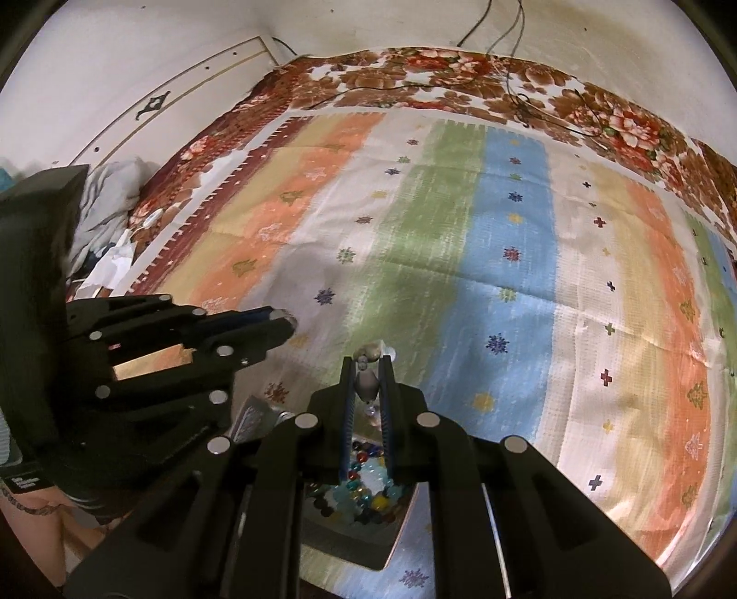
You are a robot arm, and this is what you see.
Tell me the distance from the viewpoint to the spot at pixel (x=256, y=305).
It's about 31.9 centimeters away.
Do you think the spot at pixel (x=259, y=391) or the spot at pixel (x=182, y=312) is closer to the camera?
Looks like the spot at pixel (x=182, y=312).
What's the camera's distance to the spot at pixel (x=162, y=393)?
Somewhere near 8.5 centimeters.
